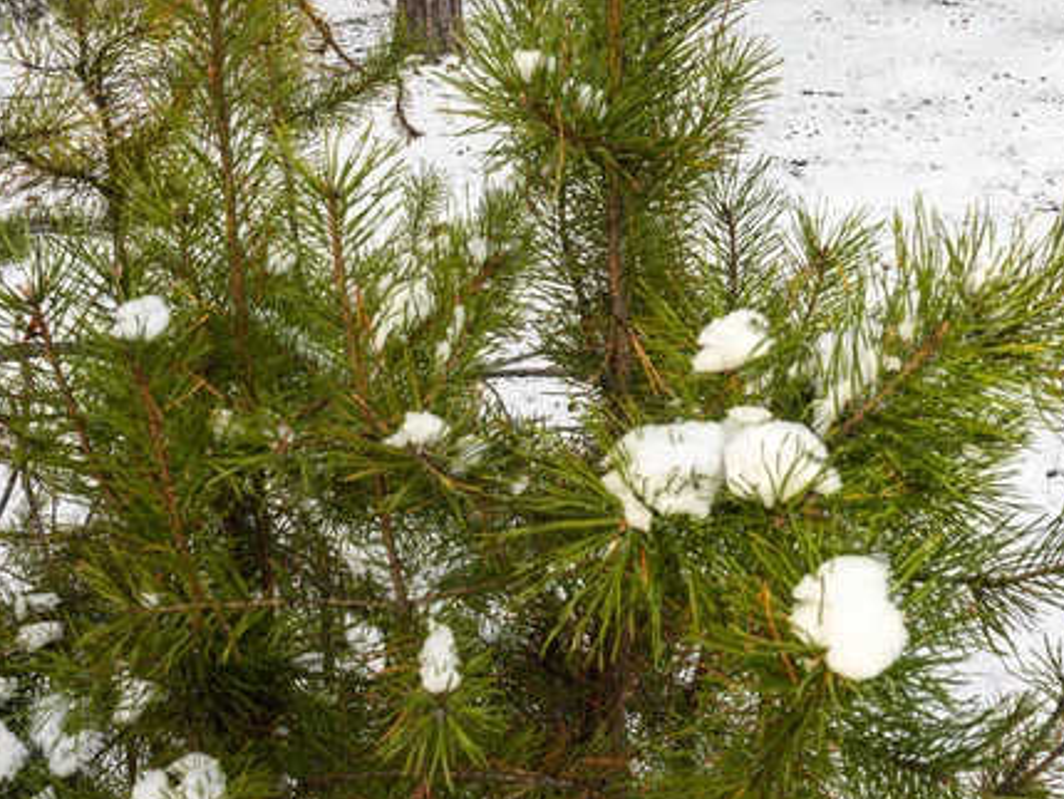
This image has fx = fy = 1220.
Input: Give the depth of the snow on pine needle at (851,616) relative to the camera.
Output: 658 mm
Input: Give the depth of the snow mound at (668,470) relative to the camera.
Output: 756 mm
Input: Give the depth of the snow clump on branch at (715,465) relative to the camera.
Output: 755 mm
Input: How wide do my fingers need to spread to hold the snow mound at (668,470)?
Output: 76 mm
